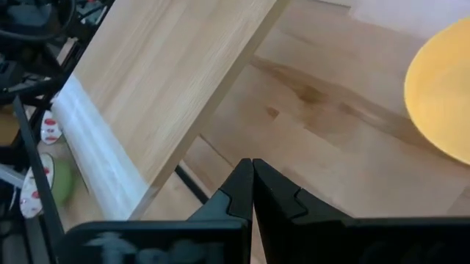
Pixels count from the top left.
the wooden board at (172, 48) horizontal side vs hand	left
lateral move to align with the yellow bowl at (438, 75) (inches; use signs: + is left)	-6.4
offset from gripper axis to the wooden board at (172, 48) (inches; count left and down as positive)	[2.3, -2.0]
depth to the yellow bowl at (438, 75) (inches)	7.9
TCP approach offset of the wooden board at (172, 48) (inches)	3.9
